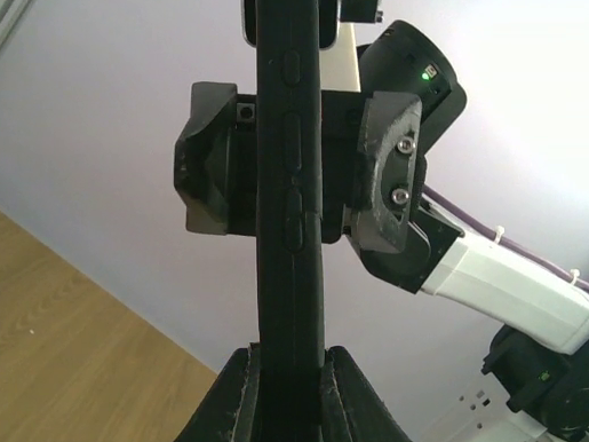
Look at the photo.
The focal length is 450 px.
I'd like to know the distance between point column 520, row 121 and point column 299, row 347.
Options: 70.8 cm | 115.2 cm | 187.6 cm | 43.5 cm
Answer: 70.8 cm
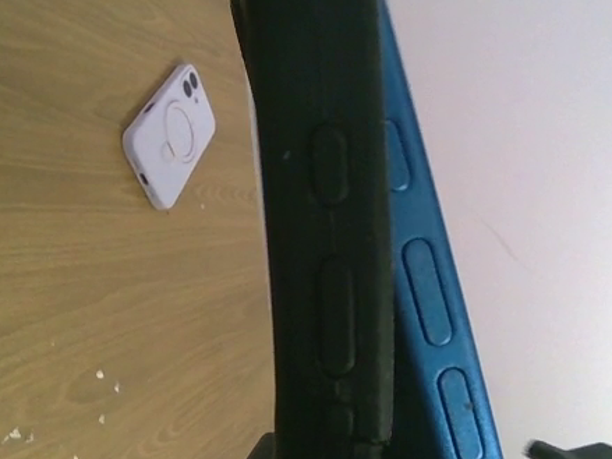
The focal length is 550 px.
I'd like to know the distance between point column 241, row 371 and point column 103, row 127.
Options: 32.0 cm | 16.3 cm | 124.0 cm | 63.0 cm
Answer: 32.0 cm
